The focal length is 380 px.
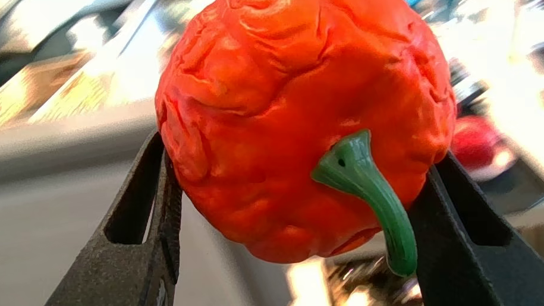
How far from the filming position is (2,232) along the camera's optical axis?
339mm

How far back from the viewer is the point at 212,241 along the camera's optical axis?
1.163 ft

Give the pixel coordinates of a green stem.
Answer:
[371, 193]

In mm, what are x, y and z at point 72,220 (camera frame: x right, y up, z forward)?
(-176, -59, 331)

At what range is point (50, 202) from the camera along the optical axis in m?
0.32

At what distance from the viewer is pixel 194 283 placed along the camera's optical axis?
386 mm

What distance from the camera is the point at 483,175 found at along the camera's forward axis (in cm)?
60.0

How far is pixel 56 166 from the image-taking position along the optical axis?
0.30 metres

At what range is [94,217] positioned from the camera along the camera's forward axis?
33.0 centimetres

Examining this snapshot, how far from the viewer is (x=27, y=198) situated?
12.60 inches

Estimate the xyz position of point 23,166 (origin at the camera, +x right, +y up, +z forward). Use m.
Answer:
(-0.208, -0.011, 0.312)
